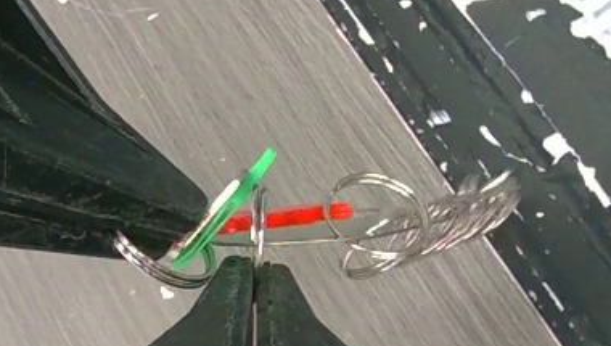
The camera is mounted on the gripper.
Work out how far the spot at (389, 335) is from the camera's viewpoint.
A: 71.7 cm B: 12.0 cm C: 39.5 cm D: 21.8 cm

C

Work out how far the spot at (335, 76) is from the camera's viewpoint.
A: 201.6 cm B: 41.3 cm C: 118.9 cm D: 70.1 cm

B

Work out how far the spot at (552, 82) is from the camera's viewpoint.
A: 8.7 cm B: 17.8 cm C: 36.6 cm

C

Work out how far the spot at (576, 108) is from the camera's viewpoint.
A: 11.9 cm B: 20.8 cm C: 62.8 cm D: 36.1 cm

D

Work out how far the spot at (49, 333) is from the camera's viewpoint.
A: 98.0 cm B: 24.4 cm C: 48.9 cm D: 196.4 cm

C

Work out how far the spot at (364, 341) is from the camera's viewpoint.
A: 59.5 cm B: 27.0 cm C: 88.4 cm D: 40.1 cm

D

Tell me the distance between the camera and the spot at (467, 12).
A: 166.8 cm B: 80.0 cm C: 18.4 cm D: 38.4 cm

D

